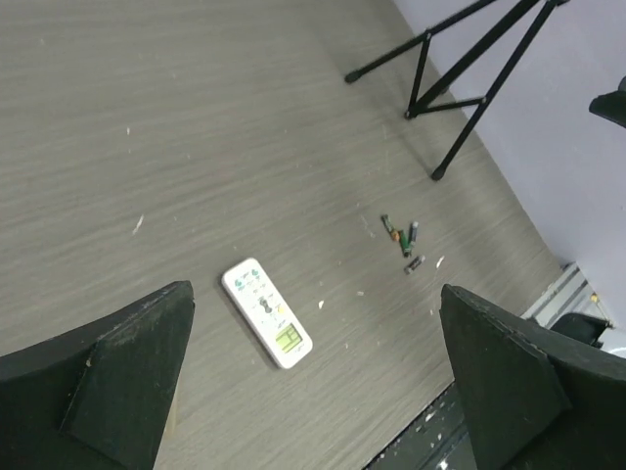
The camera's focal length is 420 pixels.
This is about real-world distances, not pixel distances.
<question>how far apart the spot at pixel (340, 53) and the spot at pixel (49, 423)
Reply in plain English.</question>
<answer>Around 77.6 cm, point to point.</answer>
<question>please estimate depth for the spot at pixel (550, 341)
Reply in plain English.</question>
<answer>The depth is 8.8 cm.</answer>
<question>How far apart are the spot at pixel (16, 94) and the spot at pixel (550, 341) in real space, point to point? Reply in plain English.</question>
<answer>Close to 57.7 cm.</answer>
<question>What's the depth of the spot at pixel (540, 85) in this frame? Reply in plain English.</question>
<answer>Around 76.0 cm.</answer>
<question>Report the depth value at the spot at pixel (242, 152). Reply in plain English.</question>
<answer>Approximately 58.5 cm.</answer>
